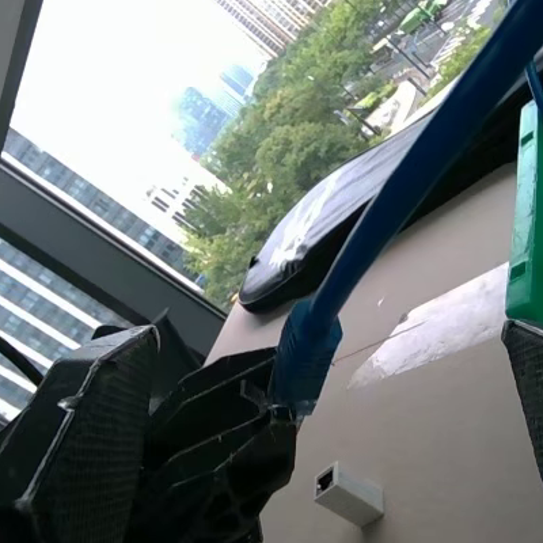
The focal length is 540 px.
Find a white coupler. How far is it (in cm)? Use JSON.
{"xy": [348, 494], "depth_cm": 30.7}
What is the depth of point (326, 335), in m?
0.096
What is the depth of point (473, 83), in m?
0.067
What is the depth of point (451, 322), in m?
0.365
